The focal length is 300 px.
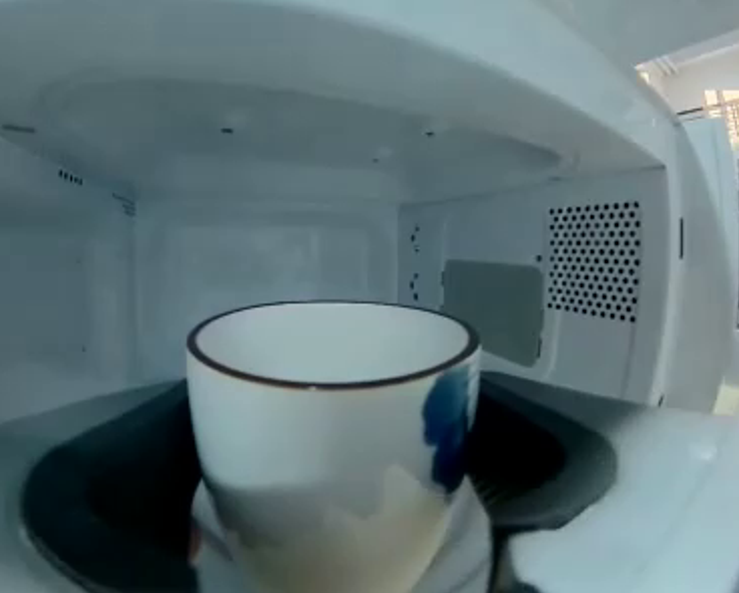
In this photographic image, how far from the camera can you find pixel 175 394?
0.069 metres

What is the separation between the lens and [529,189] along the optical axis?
0.207 meters

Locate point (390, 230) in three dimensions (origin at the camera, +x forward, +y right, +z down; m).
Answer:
(0.364, 0.027, -0.080)

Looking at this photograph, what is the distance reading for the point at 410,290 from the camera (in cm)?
36.4

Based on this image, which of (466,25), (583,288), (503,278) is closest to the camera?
(466,25)

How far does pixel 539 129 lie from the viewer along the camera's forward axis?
0.313 ft

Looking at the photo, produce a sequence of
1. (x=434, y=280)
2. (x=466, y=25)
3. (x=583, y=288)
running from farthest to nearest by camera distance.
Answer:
(x=434, y=280) > (x=583, y=288) > (x=466, y=25)

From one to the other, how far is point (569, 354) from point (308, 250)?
0.836 ft

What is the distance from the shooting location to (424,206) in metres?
0.324

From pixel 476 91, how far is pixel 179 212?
28.1cm

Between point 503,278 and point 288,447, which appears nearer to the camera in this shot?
point 288,447

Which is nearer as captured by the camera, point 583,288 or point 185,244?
point 583,288

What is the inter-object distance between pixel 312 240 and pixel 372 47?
0.917 ft

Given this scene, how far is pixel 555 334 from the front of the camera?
0.674ft

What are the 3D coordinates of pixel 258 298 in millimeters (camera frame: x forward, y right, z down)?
(308, -117, 4)

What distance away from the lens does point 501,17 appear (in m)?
0.056

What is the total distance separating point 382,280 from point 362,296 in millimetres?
32

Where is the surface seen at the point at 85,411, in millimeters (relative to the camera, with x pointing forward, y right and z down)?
(48, -59, 28)

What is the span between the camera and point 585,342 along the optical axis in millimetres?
185

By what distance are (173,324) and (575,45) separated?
0.355 metres

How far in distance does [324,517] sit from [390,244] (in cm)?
32.9

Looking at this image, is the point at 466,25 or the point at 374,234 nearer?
the point at 466,25

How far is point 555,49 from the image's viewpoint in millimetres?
69
